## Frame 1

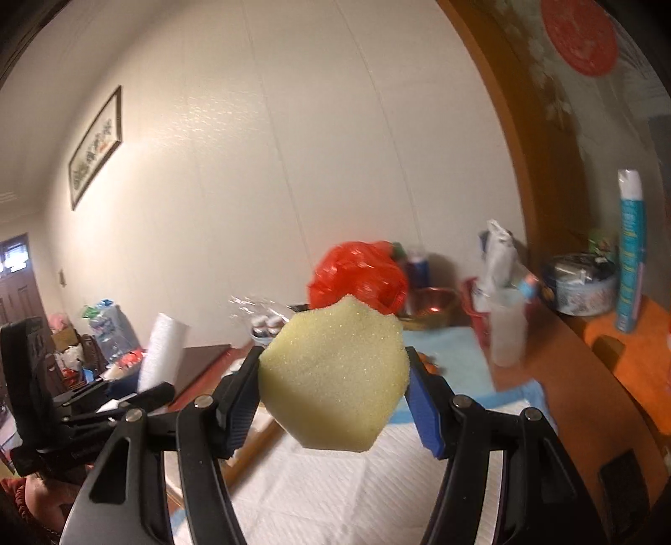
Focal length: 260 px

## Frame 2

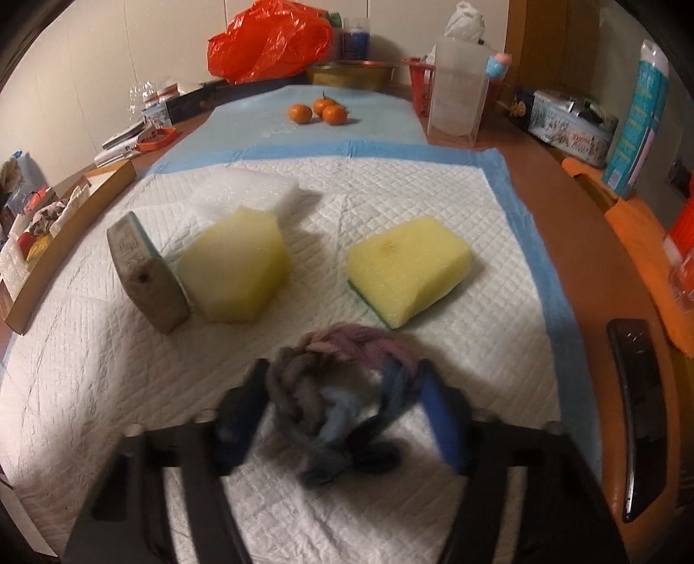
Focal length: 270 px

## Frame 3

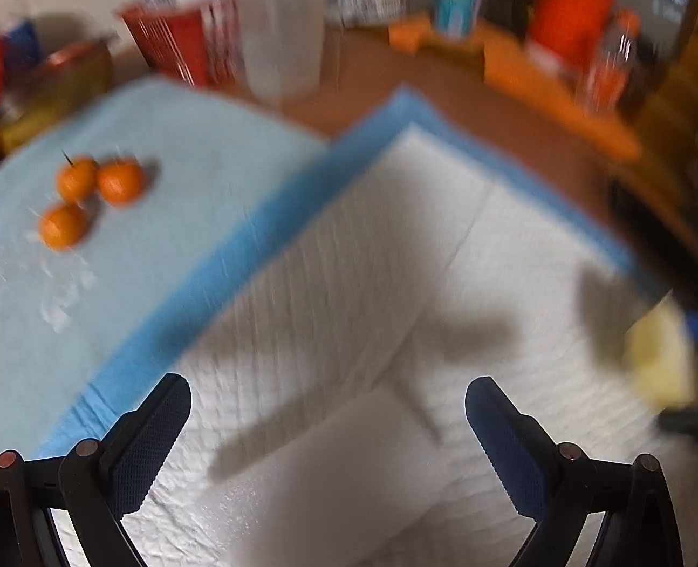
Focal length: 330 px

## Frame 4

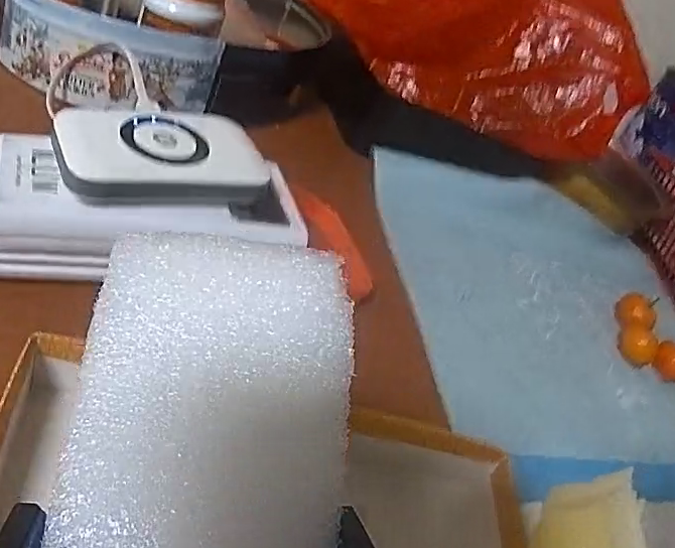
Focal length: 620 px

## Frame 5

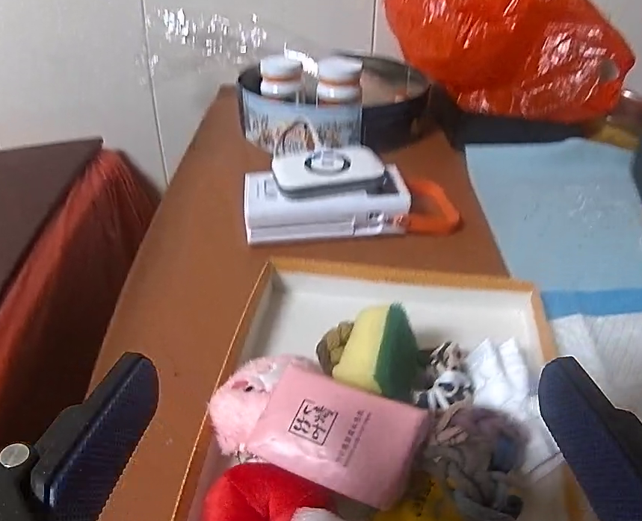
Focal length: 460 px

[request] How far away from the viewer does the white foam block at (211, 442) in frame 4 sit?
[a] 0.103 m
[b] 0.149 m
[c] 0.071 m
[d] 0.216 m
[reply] [a]
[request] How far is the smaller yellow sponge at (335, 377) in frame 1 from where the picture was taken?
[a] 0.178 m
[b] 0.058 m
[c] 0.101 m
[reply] [c]
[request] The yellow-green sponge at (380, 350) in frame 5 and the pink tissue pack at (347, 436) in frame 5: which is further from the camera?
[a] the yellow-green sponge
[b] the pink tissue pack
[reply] [a]
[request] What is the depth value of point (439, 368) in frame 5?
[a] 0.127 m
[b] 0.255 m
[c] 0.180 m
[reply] [b]
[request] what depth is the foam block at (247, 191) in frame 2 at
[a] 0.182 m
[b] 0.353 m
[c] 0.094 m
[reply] [a]
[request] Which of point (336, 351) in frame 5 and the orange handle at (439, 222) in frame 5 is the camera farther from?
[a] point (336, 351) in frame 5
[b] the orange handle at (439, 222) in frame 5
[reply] [b]
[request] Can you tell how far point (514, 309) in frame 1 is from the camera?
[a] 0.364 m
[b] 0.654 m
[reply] [a]
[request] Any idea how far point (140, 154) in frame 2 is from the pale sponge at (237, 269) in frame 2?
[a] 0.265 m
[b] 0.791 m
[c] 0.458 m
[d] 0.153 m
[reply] [c]
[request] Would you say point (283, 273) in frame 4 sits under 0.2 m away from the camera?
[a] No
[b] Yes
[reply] [b]
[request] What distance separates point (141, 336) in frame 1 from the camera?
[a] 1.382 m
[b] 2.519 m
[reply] [a]
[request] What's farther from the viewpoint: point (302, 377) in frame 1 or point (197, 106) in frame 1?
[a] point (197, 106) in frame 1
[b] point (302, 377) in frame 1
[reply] [a]
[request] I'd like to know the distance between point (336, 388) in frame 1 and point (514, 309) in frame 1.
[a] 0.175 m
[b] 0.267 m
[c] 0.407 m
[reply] [c]
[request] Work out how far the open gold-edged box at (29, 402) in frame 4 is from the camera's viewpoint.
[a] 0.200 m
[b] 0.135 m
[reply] [a]
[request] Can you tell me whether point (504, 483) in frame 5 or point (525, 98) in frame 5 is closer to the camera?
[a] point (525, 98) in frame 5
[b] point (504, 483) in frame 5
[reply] [b]
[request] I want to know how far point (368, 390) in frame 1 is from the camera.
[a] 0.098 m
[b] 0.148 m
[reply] [a]
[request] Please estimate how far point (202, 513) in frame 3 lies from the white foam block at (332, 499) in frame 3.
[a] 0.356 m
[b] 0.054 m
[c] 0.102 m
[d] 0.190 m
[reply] [b]
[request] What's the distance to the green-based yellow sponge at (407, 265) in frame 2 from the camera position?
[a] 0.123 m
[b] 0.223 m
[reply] [a]
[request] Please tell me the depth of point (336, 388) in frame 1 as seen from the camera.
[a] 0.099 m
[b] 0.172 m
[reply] [a]
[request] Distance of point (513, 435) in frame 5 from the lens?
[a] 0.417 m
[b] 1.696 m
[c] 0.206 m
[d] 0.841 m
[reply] [c]
